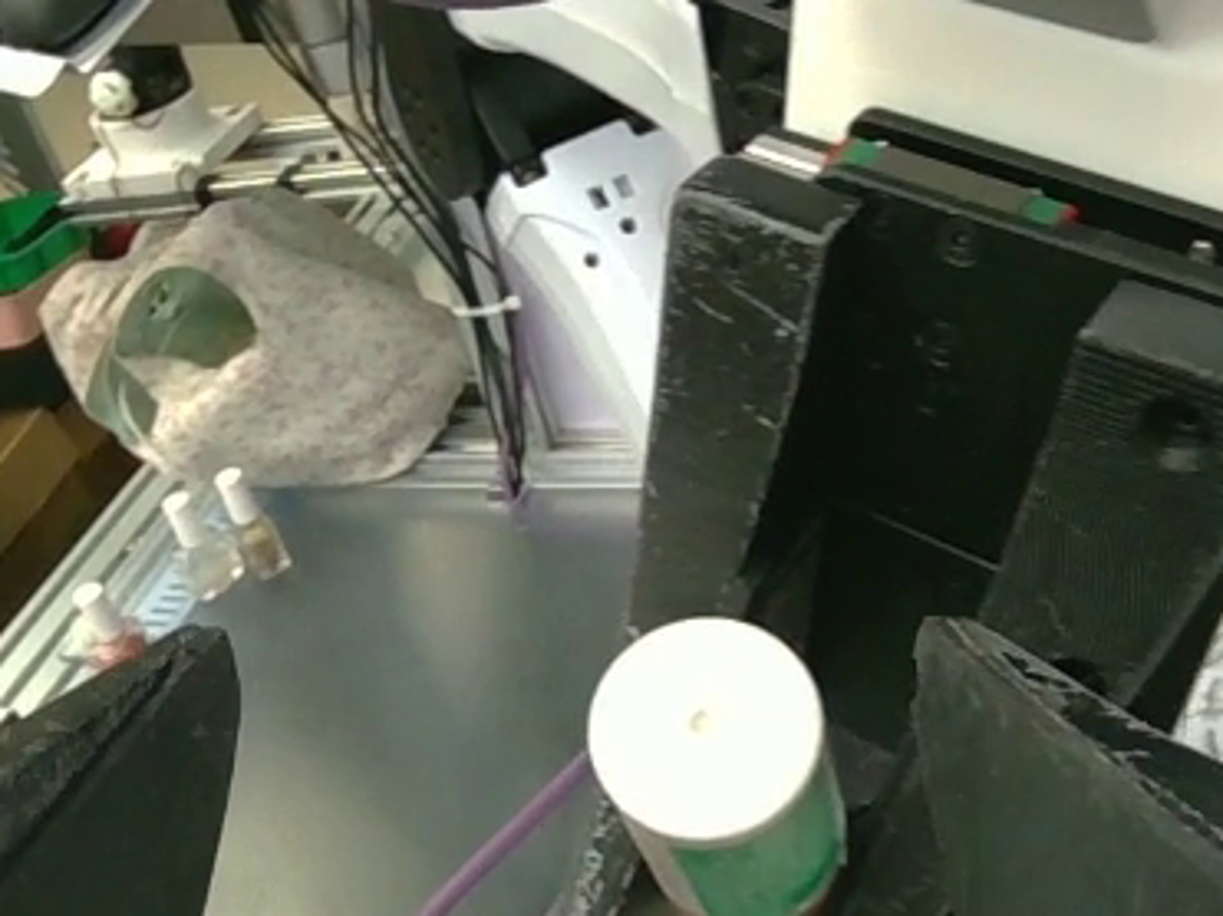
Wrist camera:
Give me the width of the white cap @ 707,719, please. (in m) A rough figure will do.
0.02 metres
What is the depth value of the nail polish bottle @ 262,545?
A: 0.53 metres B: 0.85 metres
B
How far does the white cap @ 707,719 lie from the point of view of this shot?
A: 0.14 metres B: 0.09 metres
A
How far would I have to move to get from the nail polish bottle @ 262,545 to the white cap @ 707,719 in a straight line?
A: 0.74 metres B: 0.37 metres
A
